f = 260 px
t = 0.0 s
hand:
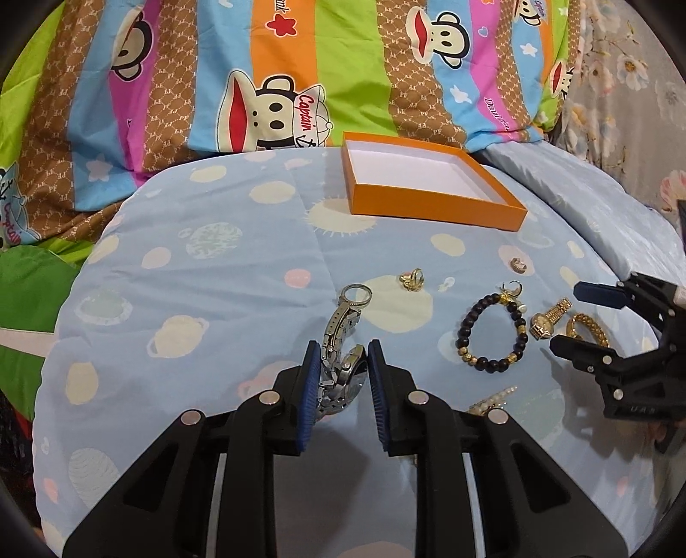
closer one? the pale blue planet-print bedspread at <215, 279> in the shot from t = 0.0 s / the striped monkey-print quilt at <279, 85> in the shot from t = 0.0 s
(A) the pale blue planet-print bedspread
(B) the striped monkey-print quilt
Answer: (A) the pale blue planet-print bedspread
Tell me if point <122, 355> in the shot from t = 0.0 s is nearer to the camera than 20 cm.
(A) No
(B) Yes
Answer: (B) Yes
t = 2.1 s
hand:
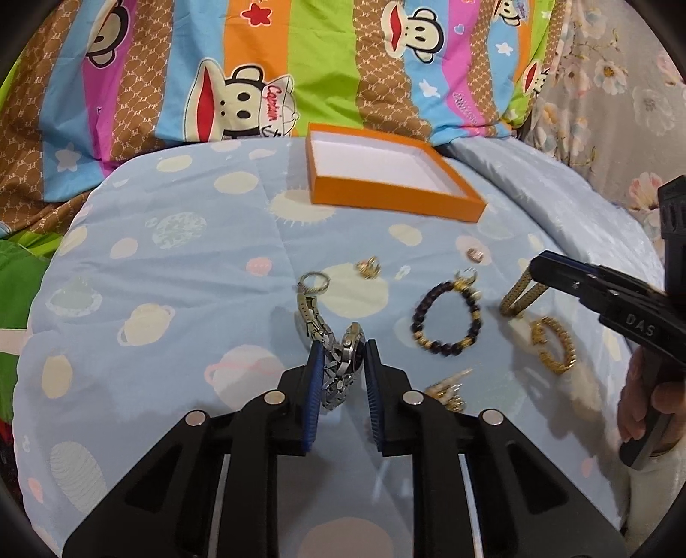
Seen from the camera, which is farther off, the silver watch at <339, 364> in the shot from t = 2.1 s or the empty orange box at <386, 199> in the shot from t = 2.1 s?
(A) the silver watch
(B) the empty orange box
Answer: (B) the empty orange box
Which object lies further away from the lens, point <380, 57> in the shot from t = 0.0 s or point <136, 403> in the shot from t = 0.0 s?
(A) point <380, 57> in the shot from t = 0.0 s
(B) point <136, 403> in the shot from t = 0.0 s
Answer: (A) point <380, 57> in the shot from t = 0.0 s
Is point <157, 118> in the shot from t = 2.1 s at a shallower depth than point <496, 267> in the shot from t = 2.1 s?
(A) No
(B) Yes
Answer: (A) No
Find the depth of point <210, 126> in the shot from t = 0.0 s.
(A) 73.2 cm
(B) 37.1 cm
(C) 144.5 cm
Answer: (B) 37.1 cm
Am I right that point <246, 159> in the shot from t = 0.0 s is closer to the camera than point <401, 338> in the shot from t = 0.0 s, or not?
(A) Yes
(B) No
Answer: (B) No
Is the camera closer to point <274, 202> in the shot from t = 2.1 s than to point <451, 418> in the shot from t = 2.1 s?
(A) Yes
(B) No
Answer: (B) No
